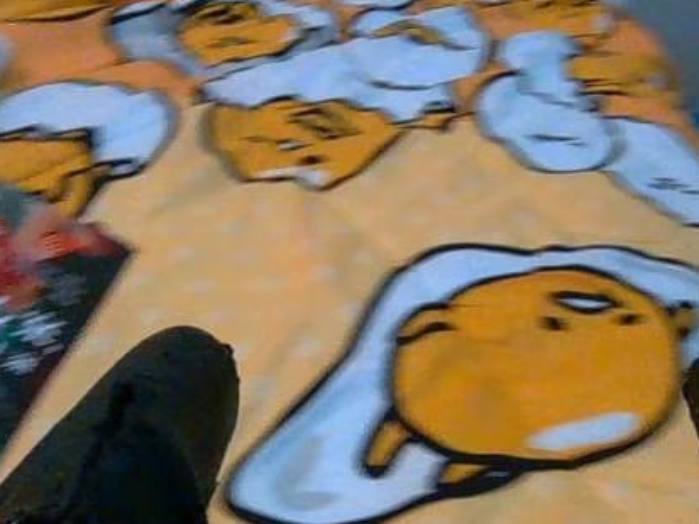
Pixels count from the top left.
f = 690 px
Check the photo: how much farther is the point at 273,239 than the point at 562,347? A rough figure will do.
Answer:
56 mm
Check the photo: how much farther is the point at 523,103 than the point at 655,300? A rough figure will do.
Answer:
181 mm
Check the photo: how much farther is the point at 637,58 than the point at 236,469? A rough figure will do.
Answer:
389 mm
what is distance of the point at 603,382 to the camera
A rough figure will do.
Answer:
296 mm
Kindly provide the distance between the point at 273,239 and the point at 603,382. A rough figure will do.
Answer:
181 mm
